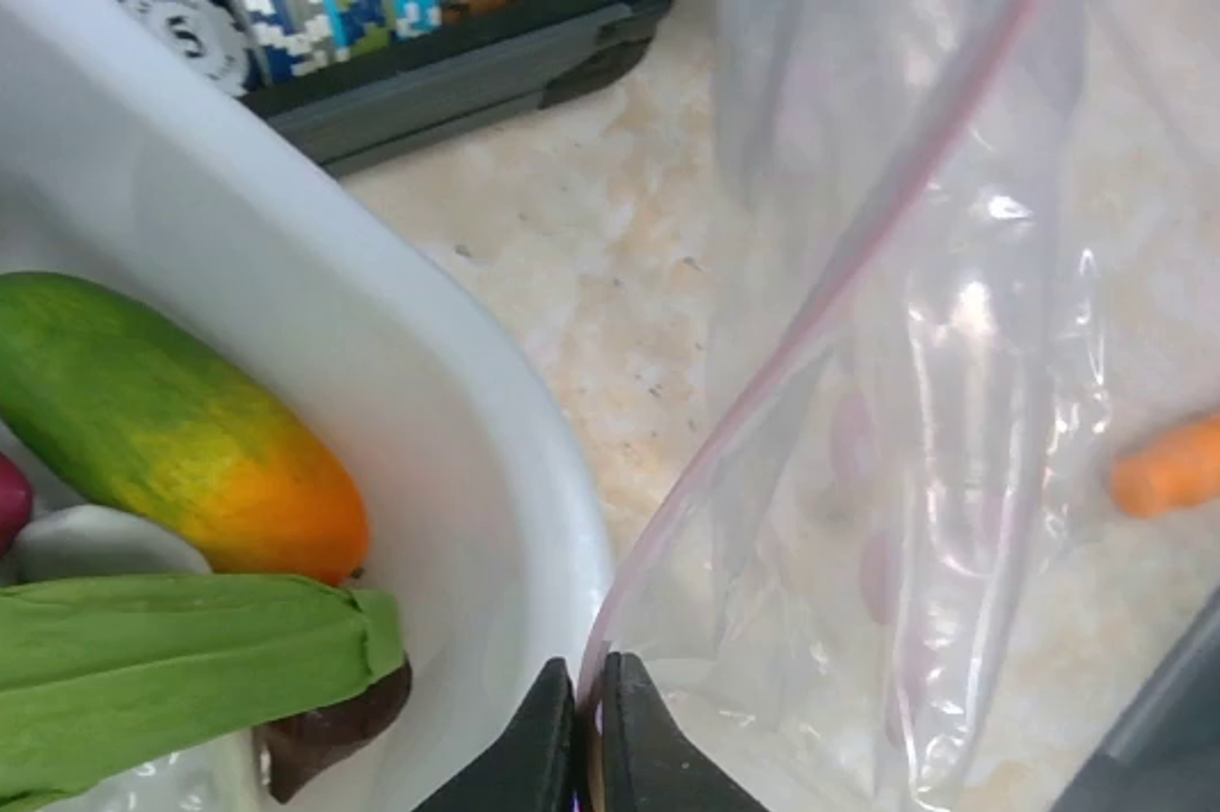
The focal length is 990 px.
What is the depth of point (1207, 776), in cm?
38.8
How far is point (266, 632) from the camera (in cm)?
23.6
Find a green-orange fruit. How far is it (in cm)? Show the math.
Pixel: (170, 440)
Opposite edges: (112, 506), (214, 354)
Size in the image = √((214 − 112)² + (506 − 354)²) = 183 px
True size ≈ 4.8 cm
Depth = focal length × true size ÷ size in the image = 990 × 4.8 ÷ 183 = 26.0 cm
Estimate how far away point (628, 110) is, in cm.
36.6
